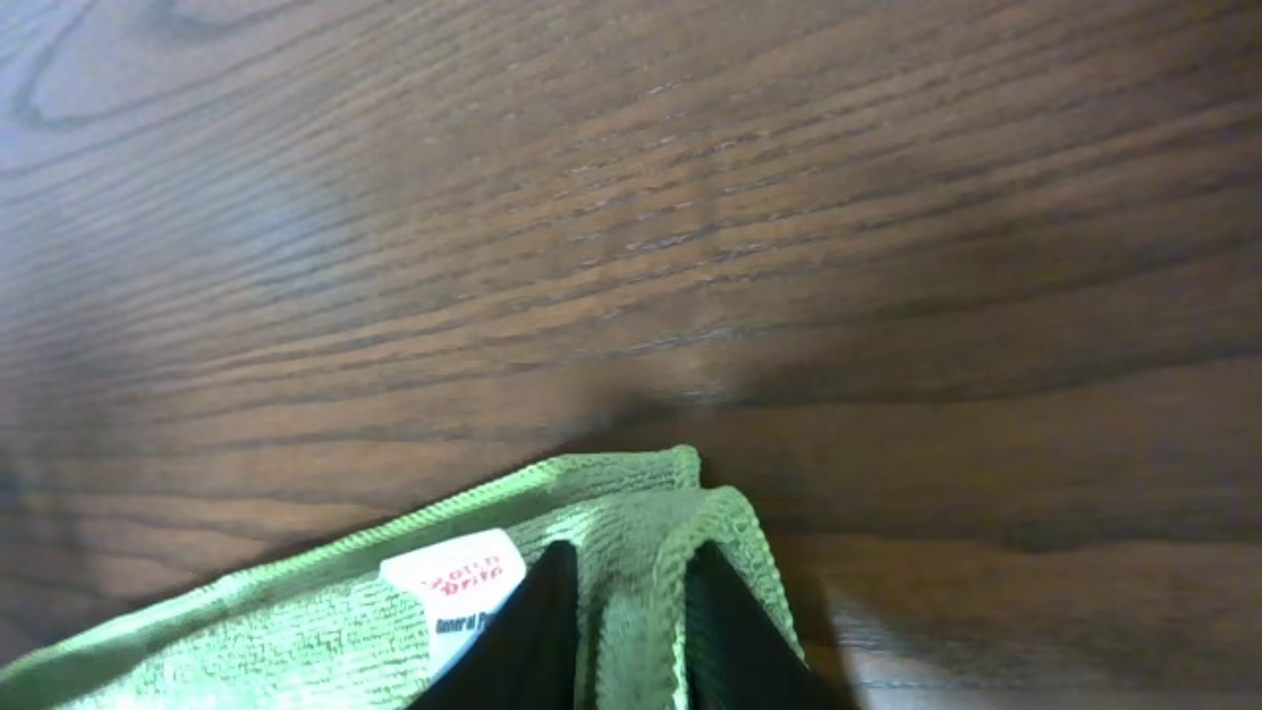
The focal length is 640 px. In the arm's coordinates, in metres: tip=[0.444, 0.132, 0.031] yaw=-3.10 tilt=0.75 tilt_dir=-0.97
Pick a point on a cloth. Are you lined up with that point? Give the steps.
Cloth: pixel (296, 634)
Spot straight below the gripper: (711, 557)
Error right in the picture ~ -0.106 m
Error up in the picture ~ -0.025 m
Picture right, in the arm's axes = (cos(yaw), sin(yaw)) = (cos(-3.10), sin(-3.10)) = (-0.999, -0.042)
Picture up, in the arm's axes = (-sin(yaw), cos(yaw)) = (0.042, -0.999)
Move = error right * picture right + error up * picture up = -0.106 * (-0.999, -0.042) + (-0.025) * (0.042, -0.999) = (0.105, 0.029) m
Goal = tip + move = (0.444, 0.132) + (0.105, 0.029) = (0.549, 0.161) m
Distance to move = sqrt(0.105**2 + 0.029**2) = 0.109 m
Lined up (within 0.02 m)? 0.109 >= 0.02, so no
